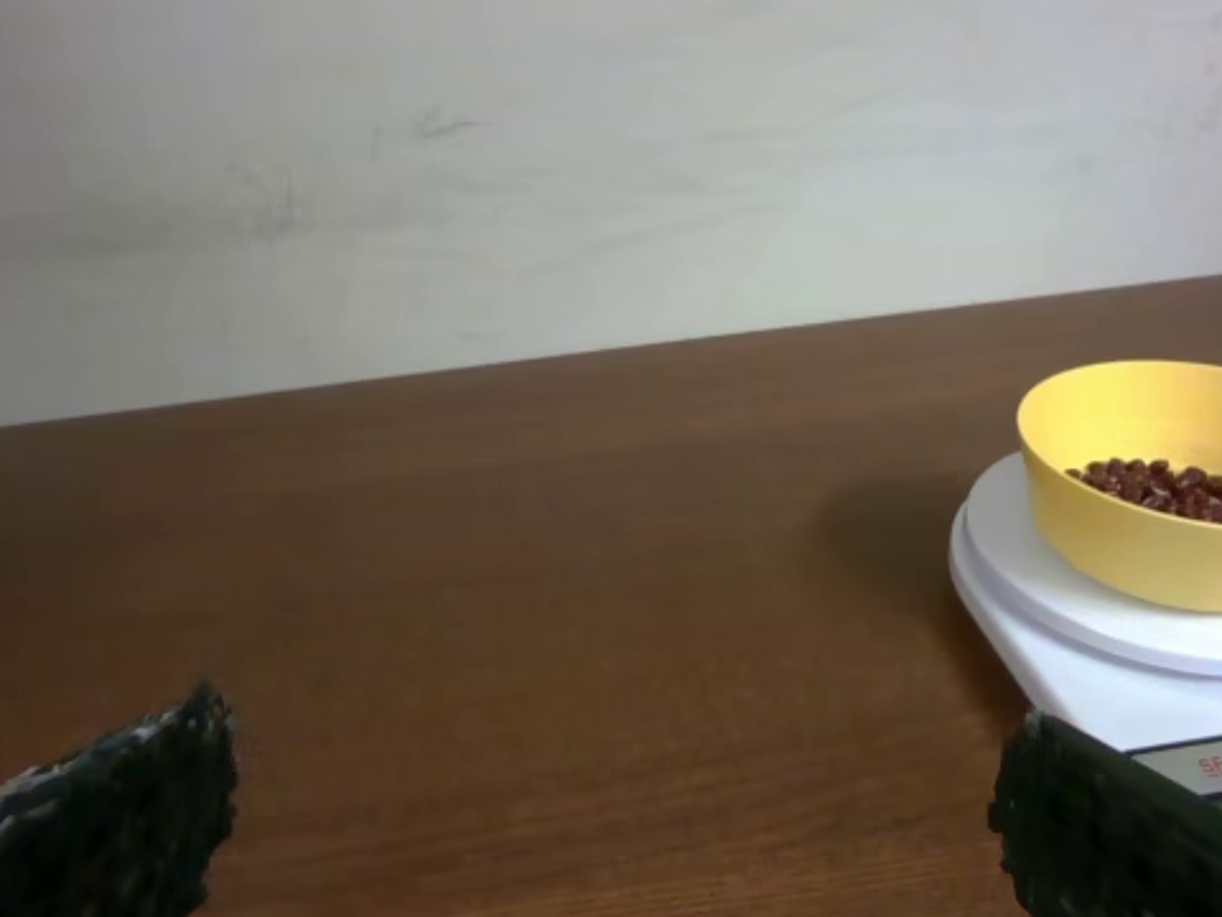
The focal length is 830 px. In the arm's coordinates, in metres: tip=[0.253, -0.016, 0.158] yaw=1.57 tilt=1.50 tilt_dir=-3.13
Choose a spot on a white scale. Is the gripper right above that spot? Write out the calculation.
White scale: at (1139, 620)
Going straight down, the gripper lands: below the image
Offset right in the image ~ 0.164 m
Offset up in the image ~ 0.155 m
Image right, in the arm's axes = (cos(yaw), sin(yaw)) = (cos(1.57), sin(1.57)) = (0.001, 1.000)
Image up, in the arm's axes = (-sin(yaw), cos(yaw)) = (-1.000, 0.001)
Move = offset right * image right + offset up * image up = 0.164 * (0.001, 1.000) + 0.155 * (-1.000, 0.001) = (-0.155, 0.164) m
Goal = tip + move = (0.253, -0.016) + (-0.155, 0.164) = (0.098, 0.148) m
Distance to move = sqrt((-0.155)**2 + 0.164**2) = 0.226 m
Lined up (within 0.02 m)? 0.226 >= 0.02, so no
